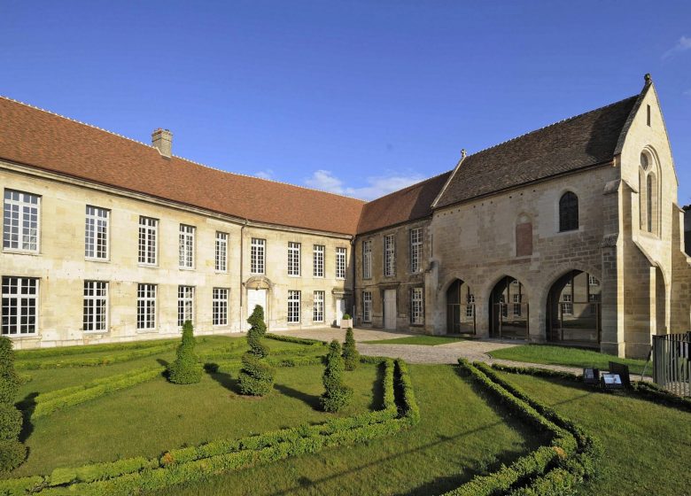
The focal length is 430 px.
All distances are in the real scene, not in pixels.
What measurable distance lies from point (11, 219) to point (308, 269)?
66.3 feet

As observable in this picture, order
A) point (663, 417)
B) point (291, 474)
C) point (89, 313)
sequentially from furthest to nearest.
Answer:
point (89, 313)
point (663, 417)
point (291, 474)

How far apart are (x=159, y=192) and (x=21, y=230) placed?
24.8 ft

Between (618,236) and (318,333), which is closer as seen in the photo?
(618,236)

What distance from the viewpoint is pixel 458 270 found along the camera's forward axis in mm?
28734

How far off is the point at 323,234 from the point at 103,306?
17.9m

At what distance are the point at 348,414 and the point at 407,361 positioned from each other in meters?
7.89

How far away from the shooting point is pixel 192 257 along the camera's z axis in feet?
91.9

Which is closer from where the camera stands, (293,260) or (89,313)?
(89,313)

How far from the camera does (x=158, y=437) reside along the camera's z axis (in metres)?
8.83

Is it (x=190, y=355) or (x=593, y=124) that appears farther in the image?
(x=593, y=124)

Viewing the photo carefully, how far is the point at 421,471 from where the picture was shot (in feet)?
24.3

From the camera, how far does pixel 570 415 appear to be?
1027 centimetres

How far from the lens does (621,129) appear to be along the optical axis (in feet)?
70.9

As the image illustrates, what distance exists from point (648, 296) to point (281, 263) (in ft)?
77.1

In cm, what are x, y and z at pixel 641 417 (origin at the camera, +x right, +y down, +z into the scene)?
(699, 400, 1017)

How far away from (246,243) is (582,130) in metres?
22.7

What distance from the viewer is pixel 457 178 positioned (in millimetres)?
31109

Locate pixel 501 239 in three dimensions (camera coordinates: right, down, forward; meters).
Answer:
(9.40, -0.51, 25.94)

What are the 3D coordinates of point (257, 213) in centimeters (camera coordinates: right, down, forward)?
(-674, -267, 3297)

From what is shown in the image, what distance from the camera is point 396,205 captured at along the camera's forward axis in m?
36.3

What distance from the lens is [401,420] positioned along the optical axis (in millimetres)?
9641

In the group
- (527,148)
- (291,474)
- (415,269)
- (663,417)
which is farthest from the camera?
(415,269)
